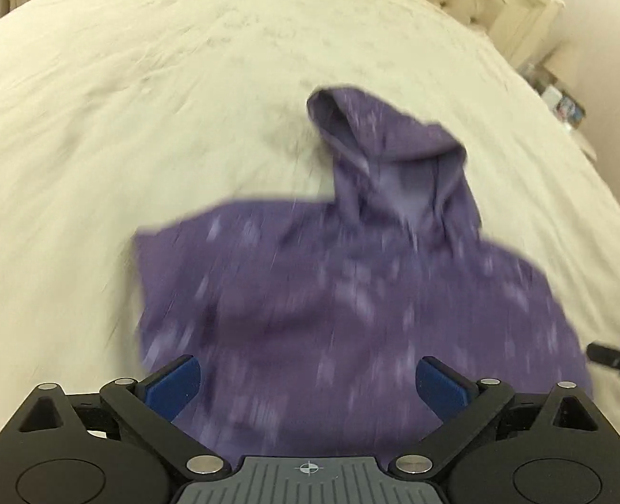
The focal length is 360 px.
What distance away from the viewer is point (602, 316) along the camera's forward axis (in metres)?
0.425

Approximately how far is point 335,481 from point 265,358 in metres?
0.173

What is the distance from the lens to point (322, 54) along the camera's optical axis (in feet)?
1.959

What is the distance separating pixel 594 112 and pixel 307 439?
1909 mm

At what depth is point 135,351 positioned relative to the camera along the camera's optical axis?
20.8 centimetres

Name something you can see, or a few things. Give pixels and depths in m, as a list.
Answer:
- cream bedspread (122, 151): 0.302 m
- purple patterned hoodie (335, 295): 0.264 m

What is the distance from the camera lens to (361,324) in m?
0.259

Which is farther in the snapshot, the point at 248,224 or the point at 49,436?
the point at 248,224

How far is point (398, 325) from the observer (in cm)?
27.0

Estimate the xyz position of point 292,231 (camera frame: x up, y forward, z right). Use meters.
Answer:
(0.017, 0.298, -0.015)

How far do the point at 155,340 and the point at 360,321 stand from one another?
0.484 feet

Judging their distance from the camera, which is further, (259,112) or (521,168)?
(521,168)

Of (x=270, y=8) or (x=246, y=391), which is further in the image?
(x=270, y=8)

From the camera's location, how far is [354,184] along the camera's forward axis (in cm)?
35.3

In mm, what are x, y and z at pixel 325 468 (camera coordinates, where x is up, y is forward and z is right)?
(-41, 59, 3)

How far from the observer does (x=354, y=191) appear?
1.138ft

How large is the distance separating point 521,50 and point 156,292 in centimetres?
169.7

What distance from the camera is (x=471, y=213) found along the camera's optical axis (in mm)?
374
